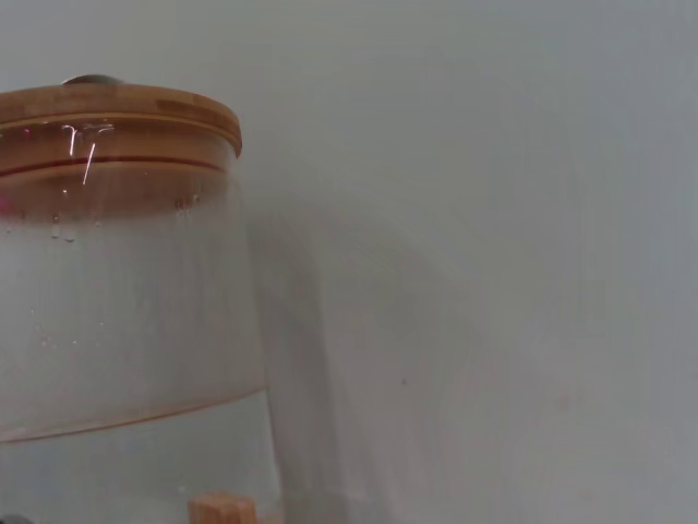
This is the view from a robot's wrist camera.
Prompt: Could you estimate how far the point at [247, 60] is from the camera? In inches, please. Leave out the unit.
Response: 17.6

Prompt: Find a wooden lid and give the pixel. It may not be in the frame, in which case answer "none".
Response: [109, 109]

